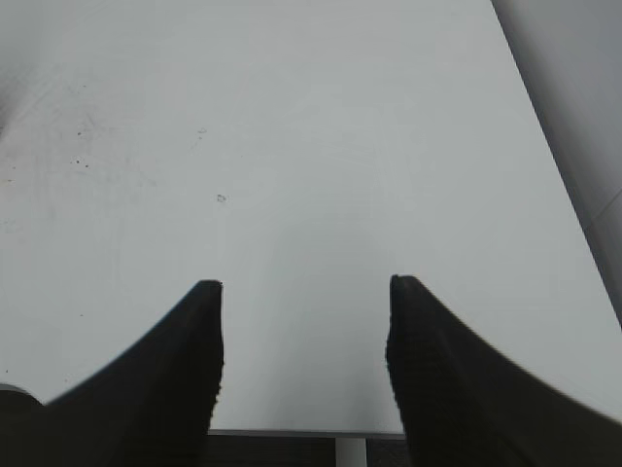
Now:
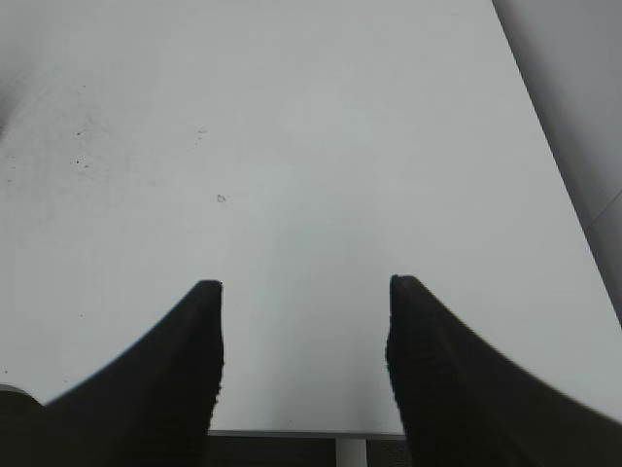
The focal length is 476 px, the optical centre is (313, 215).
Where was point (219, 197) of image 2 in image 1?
[219, 196]
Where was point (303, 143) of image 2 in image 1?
[303, 143]
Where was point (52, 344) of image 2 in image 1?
[53, 344]
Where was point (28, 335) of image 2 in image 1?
[29, 334]
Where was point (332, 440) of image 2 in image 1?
[332, 439]
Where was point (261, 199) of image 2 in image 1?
[262, 199]
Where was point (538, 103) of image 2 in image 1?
[538, 104]
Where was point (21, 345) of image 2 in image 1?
[22, 345]
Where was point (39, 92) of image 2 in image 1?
[39, 92]
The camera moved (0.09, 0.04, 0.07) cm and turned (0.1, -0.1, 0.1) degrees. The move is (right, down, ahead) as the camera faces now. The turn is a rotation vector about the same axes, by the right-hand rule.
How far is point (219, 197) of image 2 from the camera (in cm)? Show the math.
Match in image 1: (219, 196)
Lens distortion: small
Without the rotation = (219, 196) rotated by (-0.1, 0.1, -0.1) degrees = (220, 197)
Parallax in x = 220 − 219 = 1 px, too small to triangulate
Estimated depth ≈ 40.8 cm
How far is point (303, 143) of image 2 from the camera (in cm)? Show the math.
Match in image 1: (303, 143)
Lens distortion: small
Without the rotation = (303, 143) rotated by (-0.1, 0.1, -0.1) degrees = (304, 144)
Parallax in x = 304 − 303 = 1 px, too small to triangulate
Estimated depth ≈ 45.3 cm
